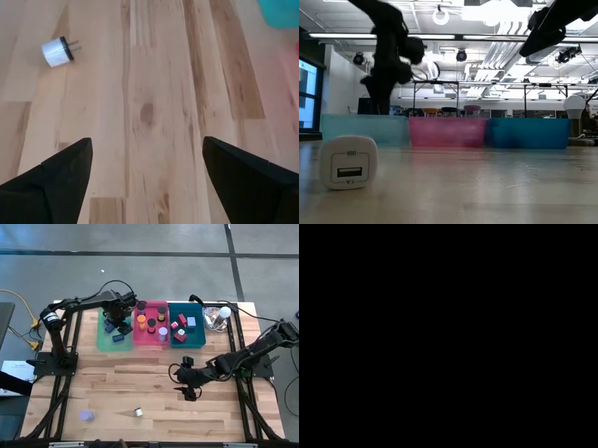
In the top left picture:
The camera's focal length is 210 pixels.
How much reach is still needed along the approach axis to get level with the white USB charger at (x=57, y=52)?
18.9 cm
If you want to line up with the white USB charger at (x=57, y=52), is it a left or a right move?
left
